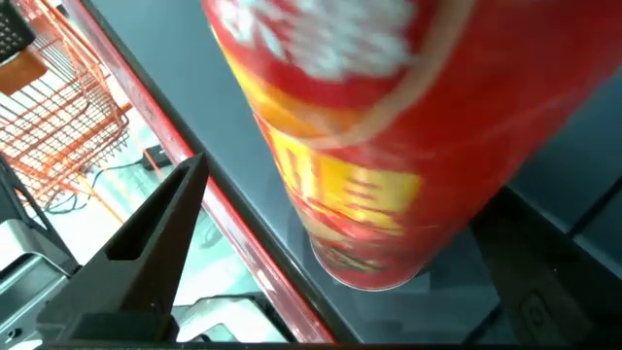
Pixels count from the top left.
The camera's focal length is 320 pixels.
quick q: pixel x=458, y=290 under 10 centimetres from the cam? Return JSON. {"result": false}
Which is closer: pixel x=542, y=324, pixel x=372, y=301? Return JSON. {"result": "pixel x=542, y=324"}
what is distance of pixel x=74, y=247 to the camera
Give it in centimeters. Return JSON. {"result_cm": 112.0}
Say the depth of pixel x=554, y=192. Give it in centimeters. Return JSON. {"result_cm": 18.4}
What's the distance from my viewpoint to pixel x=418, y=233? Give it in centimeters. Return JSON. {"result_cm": 8.8}
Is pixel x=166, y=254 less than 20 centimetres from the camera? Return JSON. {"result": true}
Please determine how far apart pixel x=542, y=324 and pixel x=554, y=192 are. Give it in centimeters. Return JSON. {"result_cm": 14.1}
